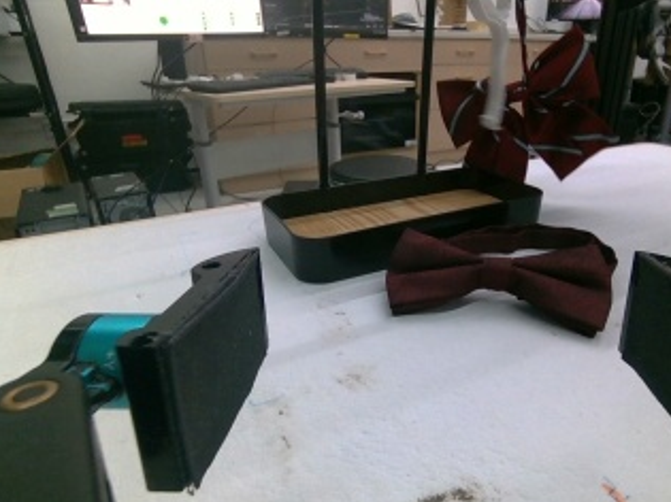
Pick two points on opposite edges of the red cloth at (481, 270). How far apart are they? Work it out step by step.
True size ~ 12.2 cm
Edges: (390, 260), (610, 285)
Size in pixels = sqrt((610 - 390)**2 + (285 - 260)**2) = 221 px
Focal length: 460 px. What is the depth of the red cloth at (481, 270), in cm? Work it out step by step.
Distance = focal length * true size / size in pixels = 460 * 12.2 / 221 = 25.4 cm
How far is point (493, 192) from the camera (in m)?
0.410
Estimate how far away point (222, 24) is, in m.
1.562
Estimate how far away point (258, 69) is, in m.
2.355
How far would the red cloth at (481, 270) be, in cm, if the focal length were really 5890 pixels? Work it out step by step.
Distance = focal length * true size / size in pixels = 5890 * 12.2 / 221 = 325.1 cm
